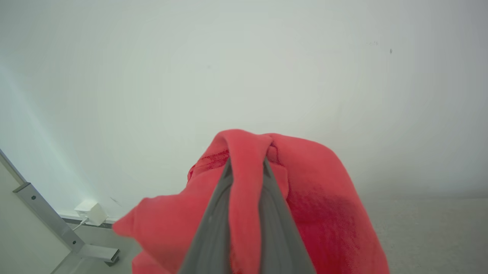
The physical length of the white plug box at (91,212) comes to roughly 115 mm.
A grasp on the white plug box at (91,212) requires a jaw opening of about 67 mm.
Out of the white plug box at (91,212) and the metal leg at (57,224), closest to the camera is the metal leg.
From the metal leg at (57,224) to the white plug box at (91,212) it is 138 mm.
